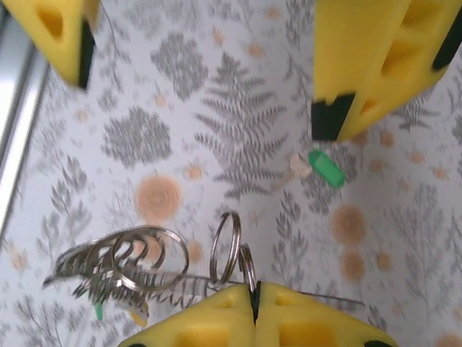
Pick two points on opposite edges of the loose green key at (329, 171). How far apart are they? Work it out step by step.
Physical size ≈ 5.0 cm
Edges: (309, 151), (342, 184)
Size in the image = √((342 − 309)² + (184 − 151)²) = 47 px
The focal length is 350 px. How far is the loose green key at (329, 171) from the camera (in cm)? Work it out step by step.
Distance from the camera = focal length × physical size ÷ size in the image = 350 × 5.0 ÷ 47 = 37.2 cm
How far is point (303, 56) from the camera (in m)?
0.406
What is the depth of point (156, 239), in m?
0.297
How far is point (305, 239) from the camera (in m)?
0.349
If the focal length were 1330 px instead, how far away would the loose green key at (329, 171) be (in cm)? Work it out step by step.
Distance from the camera = focal length × physical size ÷ size in the image = 1330 × 5.0 ÷ 47 = 141.5 cm
